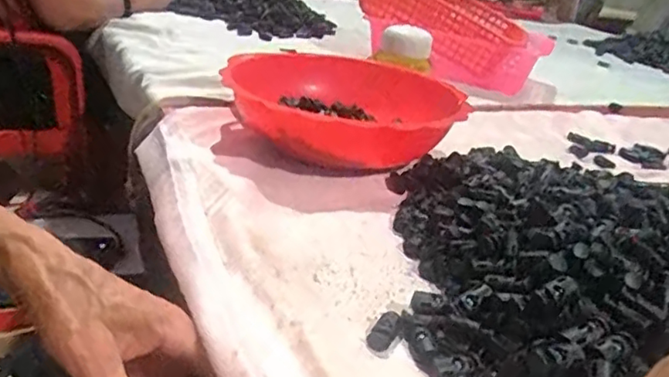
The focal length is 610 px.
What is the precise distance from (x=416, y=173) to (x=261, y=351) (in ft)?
0.99

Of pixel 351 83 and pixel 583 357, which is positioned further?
pixel 351 83

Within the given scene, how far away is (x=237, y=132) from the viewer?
2.181 feet

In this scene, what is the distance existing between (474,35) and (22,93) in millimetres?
749

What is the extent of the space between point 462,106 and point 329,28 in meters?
0.65

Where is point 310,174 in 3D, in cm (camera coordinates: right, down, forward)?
(-2.3, -1.3, 58.1)

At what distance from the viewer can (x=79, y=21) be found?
3.299 feet

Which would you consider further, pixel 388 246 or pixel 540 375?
pixel 388 246

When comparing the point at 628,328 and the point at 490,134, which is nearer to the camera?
the point at 628,328

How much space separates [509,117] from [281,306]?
59.7 cm

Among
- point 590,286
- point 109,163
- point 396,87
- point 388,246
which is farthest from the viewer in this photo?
point 109,163

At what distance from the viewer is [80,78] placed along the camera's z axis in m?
1.01

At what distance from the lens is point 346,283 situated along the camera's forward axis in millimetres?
395

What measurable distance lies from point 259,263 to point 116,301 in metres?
0.10

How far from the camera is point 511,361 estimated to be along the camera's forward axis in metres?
0.31

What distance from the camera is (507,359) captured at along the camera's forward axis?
0.31 meters

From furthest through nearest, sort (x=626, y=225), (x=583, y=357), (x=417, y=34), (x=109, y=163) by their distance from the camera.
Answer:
1. (x=109, y=163)
2. (x=417, y=34)
3. (x=626, y=225)
4. (x=583, y=357)

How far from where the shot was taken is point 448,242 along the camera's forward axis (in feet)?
1.38

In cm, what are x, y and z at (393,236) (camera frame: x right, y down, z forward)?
(4.6, 3.7, 46.9)

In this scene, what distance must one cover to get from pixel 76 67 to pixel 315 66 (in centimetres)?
50.8

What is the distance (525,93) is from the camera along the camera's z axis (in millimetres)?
1016

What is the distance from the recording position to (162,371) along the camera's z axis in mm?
369

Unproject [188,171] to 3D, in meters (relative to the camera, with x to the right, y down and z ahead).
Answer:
(-0.132, -0.016, 0.553)
